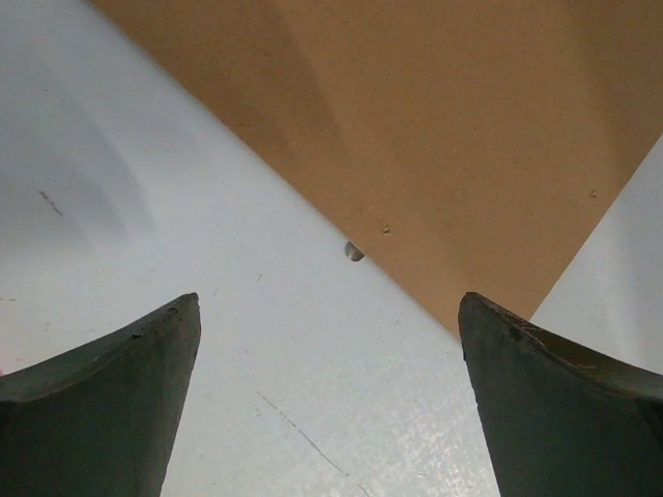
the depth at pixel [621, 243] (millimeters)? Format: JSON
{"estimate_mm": 259}
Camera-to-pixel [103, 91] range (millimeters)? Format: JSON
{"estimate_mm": 158}
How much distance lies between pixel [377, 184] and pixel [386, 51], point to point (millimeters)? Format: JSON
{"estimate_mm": 57}
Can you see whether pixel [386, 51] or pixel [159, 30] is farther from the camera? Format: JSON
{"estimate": "pixel [386, 51]"}
